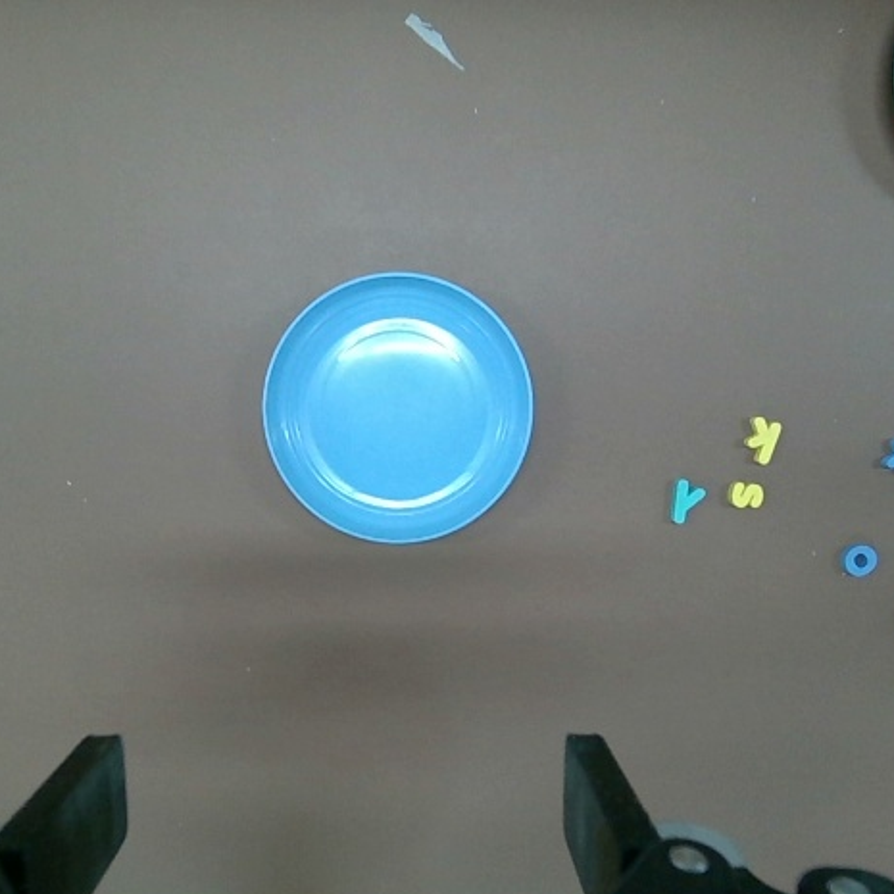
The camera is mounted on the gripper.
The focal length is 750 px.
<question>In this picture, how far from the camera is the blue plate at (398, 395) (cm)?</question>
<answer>Roughly 56.0 cm from the viewpoint.</answer>
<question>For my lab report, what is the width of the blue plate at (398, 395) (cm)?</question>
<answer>Roughly 19.6 cm.</answer>
